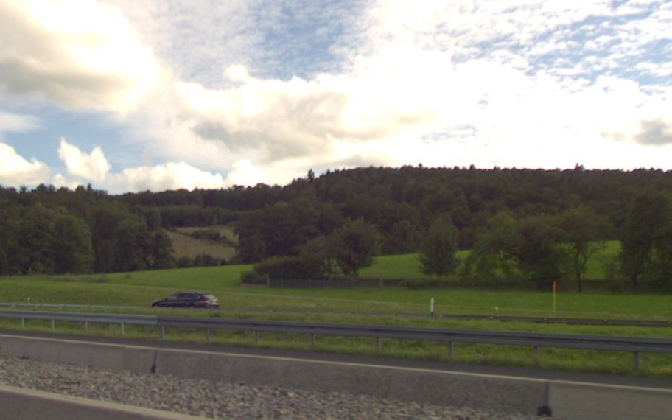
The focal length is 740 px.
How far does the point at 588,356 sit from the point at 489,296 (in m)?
49.6

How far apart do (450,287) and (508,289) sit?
17.3 ft

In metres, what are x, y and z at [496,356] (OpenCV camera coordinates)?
(3.64, 3.34, 18.00)

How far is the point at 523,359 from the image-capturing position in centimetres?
1790

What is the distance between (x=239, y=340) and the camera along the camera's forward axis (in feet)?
83.0

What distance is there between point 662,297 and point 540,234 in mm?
12089

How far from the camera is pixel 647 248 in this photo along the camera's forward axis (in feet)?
245

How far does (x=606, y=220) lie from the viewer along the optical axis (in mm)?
78071

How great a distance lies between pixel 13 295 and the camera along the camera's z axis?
236 ft

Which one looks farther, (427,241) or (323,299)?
(427,241)

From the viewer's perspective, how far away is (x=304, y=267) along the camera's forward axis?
78.9 m

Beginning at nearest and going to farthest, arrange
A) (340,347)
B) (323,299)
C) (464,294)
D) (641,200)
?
(340,347) → (323,299) → (464,294) → (641,200)

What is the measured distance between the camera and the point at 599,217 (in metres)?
78.2

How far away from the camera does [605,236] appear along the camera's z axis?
255 ft

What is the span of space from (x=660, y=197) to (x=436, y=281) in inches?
849

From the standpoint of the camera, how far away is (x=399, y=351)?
2232 centimetres

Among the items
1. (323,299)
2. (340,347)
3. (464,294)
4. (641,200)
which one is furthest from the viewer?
(641,200)

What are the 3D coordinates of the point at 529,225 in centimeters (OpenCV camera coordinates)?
(1822, 156, 7621)

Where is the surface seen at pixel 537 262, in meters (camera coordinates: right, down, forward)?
(19.58, 5.29, 78.49)

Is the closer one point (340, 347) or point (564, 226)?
point (340, 347)

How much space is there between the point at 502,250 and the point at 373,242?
40.7 ft

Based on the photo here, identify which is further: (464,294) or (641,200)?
(641,200)

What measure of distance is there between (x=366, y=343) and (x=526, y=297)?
47577mm
